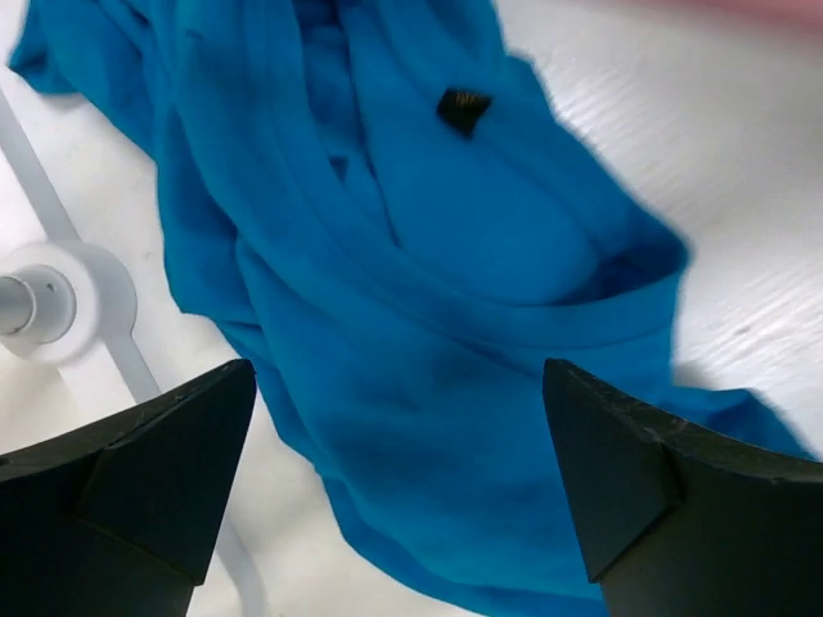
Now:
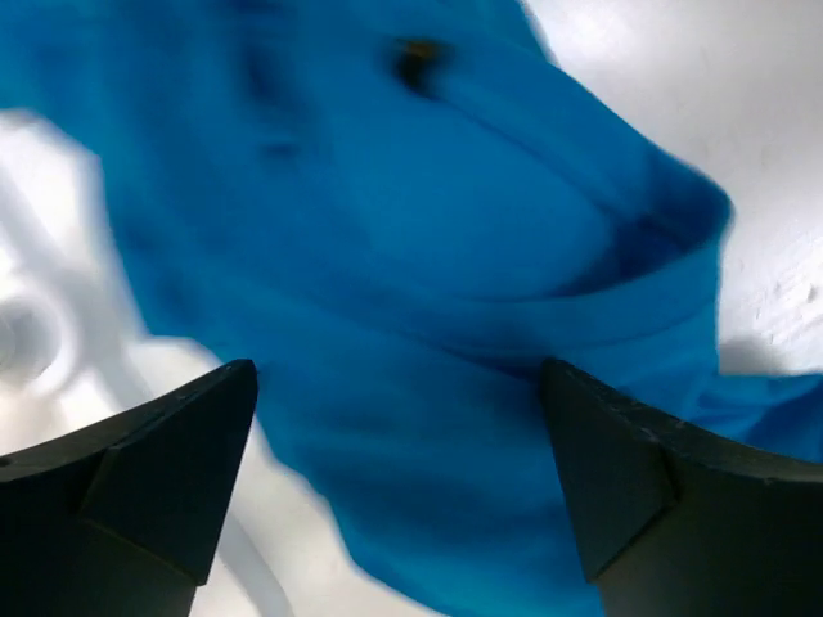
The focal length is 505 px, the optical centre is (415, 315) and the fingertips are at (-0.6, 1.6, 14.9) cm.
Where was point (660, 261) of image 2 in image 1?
[634, 286]
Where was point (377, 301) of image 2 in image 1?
[403, 295]
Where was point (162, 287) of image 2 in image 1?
[200, 267]
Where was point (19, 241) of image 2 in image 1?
[51, 215]
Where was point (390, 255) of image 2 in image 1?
[415, 258]
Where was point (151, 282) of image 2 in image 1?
[190, 262]
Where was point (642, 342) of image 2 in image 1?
[613, 347]
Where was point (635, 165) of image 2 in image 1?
[618, 211]
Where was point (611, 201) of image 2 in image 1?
[597, 236]
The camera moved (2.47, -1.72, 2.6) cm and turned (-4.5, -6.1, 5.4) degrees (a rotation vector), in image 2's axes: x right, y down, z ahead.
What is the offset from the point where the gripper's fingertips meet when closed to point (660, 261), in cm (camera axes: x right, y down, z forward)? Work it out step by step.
Same point in image 1: (634, 286)
Lens distortion: small
Corrected for the turn = (634, 286) rotated by (4.5, 6.1, -5.4) degrees = (698, 219)
Parallax in y = 219 - 261 = -42 px
Pixels from centre = 219 - 315 = -96 px
Depth = (focal length × move down - pixels from centre × move ahead) / parallax = (505 × (-1.72) - (-96) × 2.6) / (-42) = (-868.6 - (-249.6)) / (-42) = -619 / (-42) = 14.7 cm
Right of the camera = (x - centre x) × depth / focal length = (660 - 415) × 14.7 / 505 = 7.1 cm
Down from the camera = (y - centre y) × depth / focal length = (261 - 315) × 14.7 / 505 = -1.6 cm
From the fingertips = (right, down, depth) - fingertips = (7.1, -1.6, 14.7) - (-0.6, 1.6, 14.9) = (7.7, -3.2, -0.2) cm
If I closed now, would that point be between the fingertips? no
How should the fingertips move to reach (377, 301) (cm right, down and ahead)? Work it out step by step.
Same point in image 1: (403, 295)
Lens distortion: small
Corrected for the turn = (403, 295) rotated by (4.5, 6.1, -5.4) degrees = (453, 254)
Parallax in x = 453 - 377 = 76 px
Pixels from centre = 453 - 415 = 38 px
Depth = (focal length × move right - pixels from centre × move ahead) / parallax = (505 × 2.47 - 38 × 2.6) / 76 = (1247.35 - 98.8) / 76 = 1148.55 / 76 = 15.1 cm
Right of the camera = (x - centre x) × depth / focal length = (377 - 415) × 15.1 / 505 = -1.1 cm
Down from the camera = (y - centre y) × depth / focal length = (301 - 315) × 15.1 / 505 = -0.4 cm
From the fingertips = (right, down, depth) - fingertips = (-1.1, -0.4, 15.1) - (-0.6, 1.6, 14.9) = (-0.5, -2.0, 0.2) cm
If I closed now, would that point be between the fingertips? no
